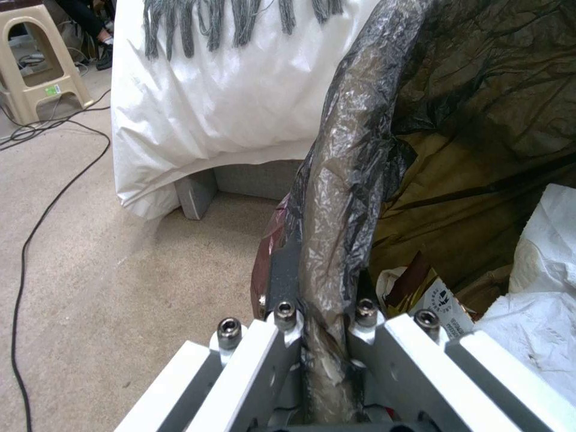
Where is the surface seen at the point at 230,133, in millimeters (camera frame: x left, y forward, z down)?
(111, 571, -127)

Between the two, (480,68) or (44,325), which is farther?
(44,325)

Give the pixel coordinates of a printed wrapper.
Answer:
(447,306)

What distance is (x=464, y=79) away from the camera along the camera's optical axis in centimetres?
18.7

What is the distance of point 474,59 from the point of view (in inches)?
7.00

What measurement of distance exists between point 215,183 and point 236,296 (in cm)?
31.2

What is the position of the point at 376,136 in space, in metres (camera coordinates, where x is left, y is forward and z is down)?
(-0.036, 0.115, -0.025)

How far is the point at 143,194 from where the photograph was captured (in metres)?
0.69

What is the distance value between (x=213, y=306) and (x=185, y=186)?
0.873 ft

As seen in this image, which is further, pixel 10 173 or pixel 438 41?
pixel 10 173

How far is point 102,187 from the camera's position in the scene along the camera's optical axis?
0.94m

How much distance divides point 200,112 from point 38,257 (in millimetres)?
552

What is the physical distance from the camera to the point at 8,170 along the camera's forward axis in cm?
106.8

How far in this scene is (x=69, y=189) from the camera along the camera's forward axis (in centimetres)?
94.8

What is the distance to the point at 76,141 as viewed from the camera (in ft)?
3.90

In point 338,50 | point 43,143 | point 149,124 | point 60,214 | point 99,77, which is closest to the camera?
point 338,50

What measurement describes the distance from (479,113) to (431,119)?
1.26 inches

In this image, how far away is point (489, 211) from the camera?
235 millimetres
